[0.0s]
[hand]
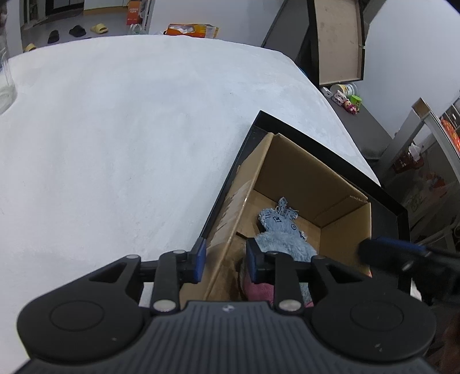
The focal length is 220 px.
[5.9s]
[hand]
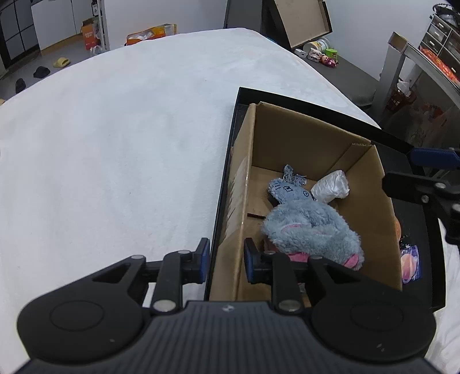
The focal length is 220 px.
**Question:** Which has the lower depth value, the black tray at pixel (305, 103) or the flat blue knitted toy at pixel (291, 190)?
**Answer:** flat blue knitted toy

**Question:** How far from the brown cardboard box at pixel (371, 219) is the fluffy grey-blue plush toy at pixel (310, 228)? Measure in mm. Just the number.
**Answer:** 87

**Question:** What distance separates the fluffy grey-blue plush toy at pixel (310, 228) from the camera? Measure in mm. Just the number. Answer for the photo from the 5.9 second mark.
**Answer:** 168

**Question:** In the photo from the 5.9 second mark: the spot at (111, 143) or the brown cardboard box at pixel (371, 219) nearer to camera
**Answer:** brown cardboard box at pixel (371, 219)

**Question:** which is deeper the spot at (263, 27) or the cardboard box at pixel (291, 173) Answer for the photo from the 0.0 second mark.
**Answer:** spot at (263, 27)

